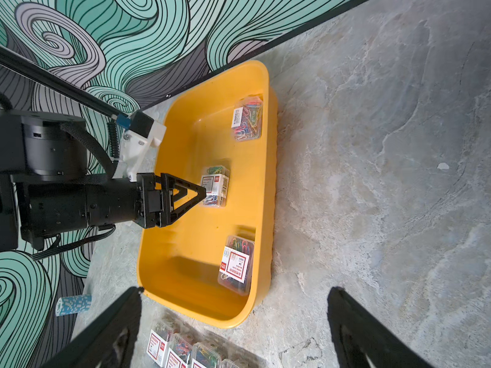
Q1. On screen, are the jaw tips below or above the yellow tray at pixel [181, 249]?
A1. below

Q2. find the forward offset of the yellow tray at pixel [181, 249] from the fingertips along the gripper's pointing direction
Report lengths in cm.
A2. about 23.9 centimetres

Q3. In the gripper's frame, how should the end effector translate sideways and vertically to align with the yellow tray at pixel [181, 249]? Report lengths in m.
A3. 0.097 metres left; 0.199 metres down

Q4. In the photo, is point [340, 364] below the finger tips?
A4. yes

